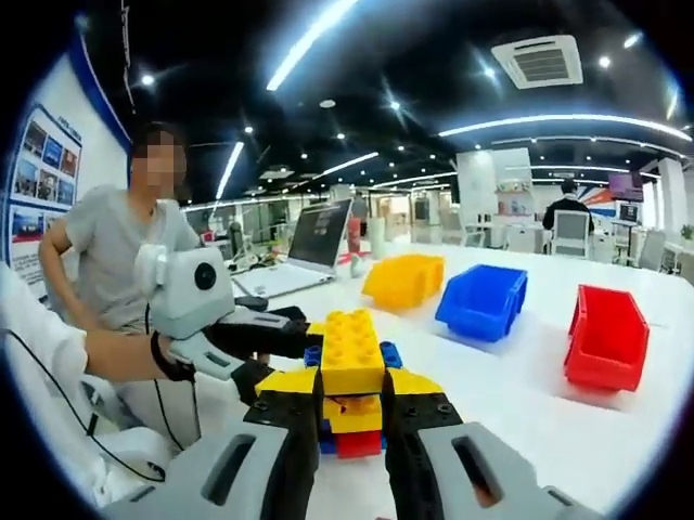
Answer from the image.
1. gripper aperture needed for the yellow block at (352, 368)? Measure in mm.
31 millimeters.
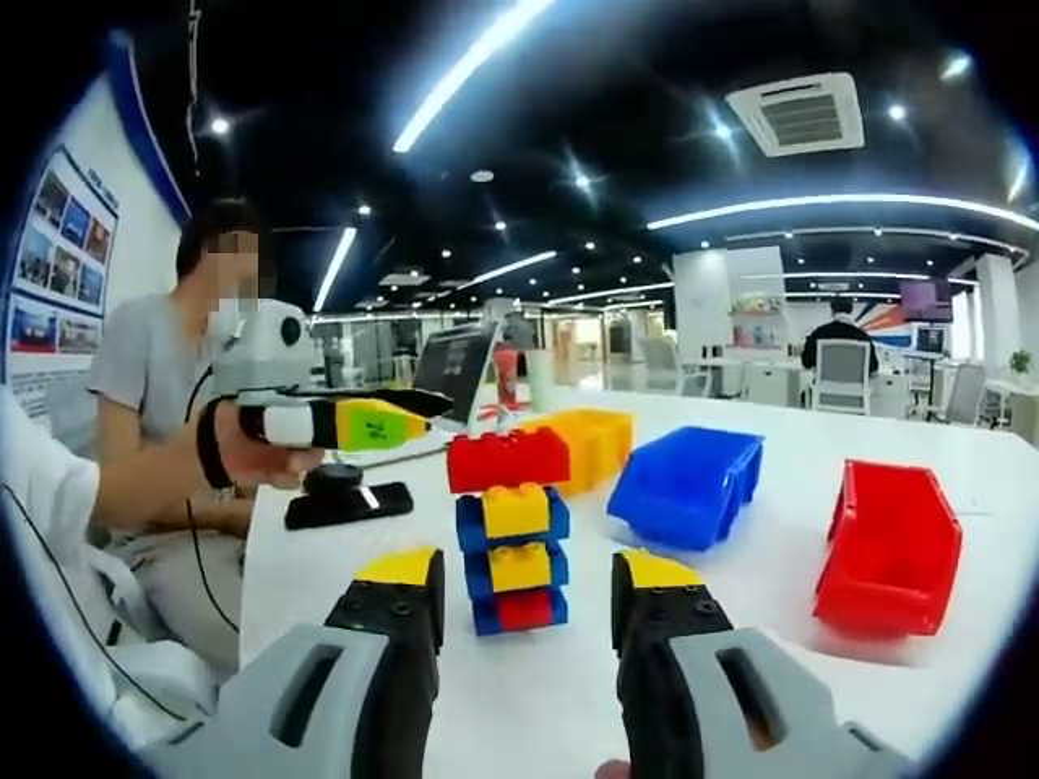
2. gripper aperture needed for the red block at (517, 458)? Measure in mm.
27 millimeters.
